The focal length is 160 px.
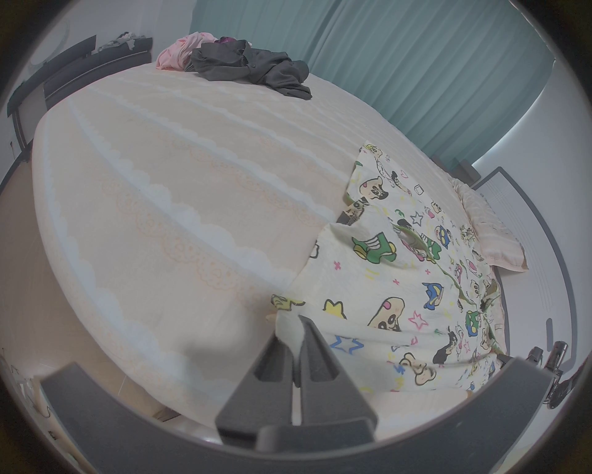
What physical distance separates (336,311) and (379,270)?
61mm

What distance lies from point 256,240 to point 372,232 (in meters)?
0.090

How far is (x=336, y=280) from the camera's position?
117 millimetres

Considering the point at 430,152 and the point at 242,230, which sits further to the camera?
the point at 430,152

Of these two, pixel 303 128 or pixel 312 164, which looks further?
pixel 303 128

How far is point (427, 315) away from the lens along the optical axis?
13.1 cm

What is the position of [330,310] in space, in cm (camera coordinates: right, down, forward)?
(2.5, 5.1, 10.4)

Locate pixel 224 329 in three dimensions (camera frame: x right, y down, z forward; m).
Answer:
(-0.040, 0.051, 0.077)

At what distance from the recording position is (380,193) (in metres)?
0.205

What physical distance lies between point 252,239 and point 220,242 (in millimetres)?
22

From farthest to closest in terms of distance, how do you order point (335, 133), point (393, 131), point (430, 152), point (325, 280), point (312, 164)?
1. point (430, 152)
2. point (393, 131)
3. point (335, 133)
4. point (312, 164)
5. point (325, 280)

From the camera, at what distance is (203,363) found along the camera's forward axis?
6.5 cm

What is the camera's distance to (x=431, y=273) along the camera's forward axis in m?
0.163

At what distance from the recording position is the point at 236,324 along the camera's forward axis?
0.081 meters

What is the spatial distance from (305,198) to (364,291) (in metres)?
0.098

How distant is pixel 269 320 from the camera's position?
0.088 meters

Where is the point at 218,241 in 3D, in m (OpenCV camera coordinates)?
(-0.051, 0.003, 0.099)

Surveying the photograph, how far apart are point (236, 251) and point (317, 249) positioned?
0.060m

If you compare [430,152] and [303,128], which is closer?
[303,128]

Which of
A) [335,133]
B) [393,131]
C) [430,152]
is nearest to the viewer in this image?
[335,133]

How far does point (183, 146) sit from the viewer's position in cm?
12.6

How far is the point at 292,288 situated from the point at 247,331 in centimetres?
3.9

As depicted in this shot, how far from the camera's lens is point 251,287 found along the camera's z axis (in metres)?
0.094
